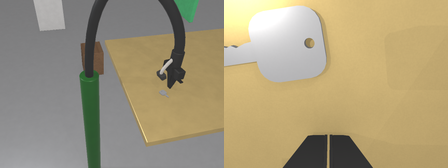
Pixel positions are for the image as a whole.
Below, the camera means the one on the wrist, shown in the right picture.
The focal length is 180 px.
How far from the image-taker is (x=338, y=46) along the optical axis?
7.5cm

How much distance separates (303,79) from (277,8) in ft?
0.097

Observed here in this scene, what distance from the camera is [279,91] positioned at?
8.2 cm

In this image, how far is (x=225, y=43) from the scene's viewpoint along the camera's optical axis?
75mm

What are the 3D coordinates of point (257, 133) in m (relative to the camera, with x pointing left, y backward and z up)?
(0.038, -0.088, -0.024)

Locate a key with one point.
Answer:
(282, 44)

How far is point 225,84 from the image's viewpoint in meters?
0.080

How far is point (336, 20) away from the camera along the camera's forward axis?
0.072m

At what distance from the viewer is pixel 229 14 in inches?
2.81

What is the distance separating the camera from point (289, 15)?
0.224ft

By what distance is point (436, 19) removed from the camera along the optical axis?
7.2 cm

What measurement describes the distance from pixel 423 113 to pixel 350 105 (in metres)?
0.034

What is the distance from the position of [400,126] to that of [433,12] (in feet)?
0.167

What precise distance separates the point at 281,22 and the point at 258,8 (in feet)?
0.036

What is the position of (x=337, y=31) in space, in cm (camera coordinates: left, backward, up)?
(-0.1, -7.3, 2.1)
